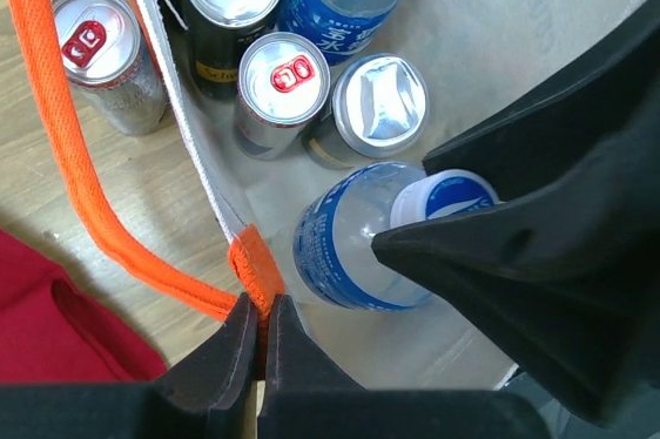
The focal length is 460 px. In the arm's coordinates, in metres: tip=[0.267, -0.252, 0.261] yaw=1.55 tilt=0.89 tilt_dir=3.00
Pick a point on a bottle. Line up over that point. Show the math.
Bottle: at (337, 0)
Spot straight below the gripper: (236, 271)
Offset right in the picture ≈ 0.044 m
Offset up in the picture ≈ 0.143 m
Picture right, in the arm's axes = (cos(yaw), sin(yaw)) = (cos(1.55), sin(1.55)) = (0.021, 1.000)
Picture up, in the arm's axes = (-sin(yaw), cos(yaw)) = (-1.000, 0.021)
Move = offset right × picture right + offset up × picture up = 0.044 × (0.021, 1.000) + 0.143 × (-1.000, 0.021) = (-0.142, 0.047) m
Target = tip + move = (0.267, -0.252) + (-0.142, 0.047) = (0.125, -0.205) m
Length of the move = √((-0.142)² + 0.047²) = 0.150 m
Lined up before moving (within 0.02 m)? 0.150 ≥ 0.02, so no
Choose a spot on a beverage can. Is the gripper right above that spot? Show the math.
Beverage can: at (105, 52)
Spot straight below the gripper: (236, 271)
Offset right in the picture ≈ -0.075 m
Offset up in the picture ≈ 0.122 m
Picture right, in the arm's axes = (cos(yaw), sin(yaw)) = (cos(1.55), sin(1.55)) = (0.021, 1.000)
Picture up, in the arm's axes = (-sin(yaw), cos(yaw)) = (-1.000, 0.021)
Move = offset right × picture right + offset up × picture up = -0.075 × (0.021, 1.000) + 0.122 × (-1.000, 0.021) = (-0.124, -0.072) m
Target = tip + move = (0.267, -0.252) + (-0.124, -0.072) = (0.143, -0.324) m
Length of the move = √((-0.124)² + (-0.072)²) = 0.143 m
Lined up (within 0.02 m)? 0.143 ≥ 0.02, so no
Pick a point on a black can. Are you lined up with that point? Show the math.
Black can: at (228, 14)
Spot straight below the gripper: (236, 271)
Offset right in the picture ≈ -0.010 m
Offset up in the picture ≈ 0.141 m
Picture right, in the arm's axes = (cos(yaw), sin(yaw)) = (cos(1.55), sin(1.55)) = (0.021, 1.000)
Picture up, in the arm's axes = (-sin(yaw), cos(yaw)) = (-1.000, 0.021)
Move = offset right × picture right + offset up × picture up = -0.010 × (0.021, 1.000) + 0.141 × (-1.000, 0.021) = (-0.141, -0.007) m
Target = tip + move = (0.267, -0.252) + (-0.141, -0.007) = (0.126, -0.259) m
Length of the move = √((-0.141)² + (-0.007)²) = 0.141 m
Lined up (within 0.02 m)? 0.141 ≥ 0.02, so no
